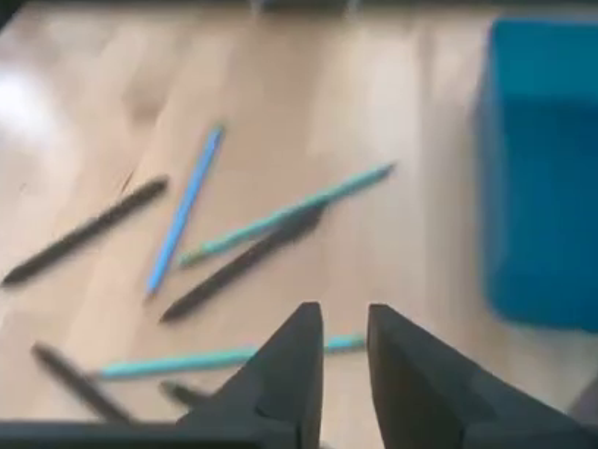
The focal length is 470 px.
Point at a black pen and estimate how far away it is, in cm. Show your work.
Location: (151, 190)
Endpoints: (4, 285), (166, 180)
Size in the image = √((166 - 4)² + (285 - 180)²) = 193 px
Actual size ≈ 14.0 cm
Depth = focal length × actual size / size in the image = 470 × 14.0 / 193 = 34.1 cm
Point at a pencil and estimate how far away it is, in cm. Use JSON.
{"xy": [373, 176], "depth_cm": 37.6}
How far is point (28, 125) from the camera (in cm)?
43.7
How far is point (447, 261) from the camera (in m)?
0.327
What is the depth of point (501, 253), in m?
0.265
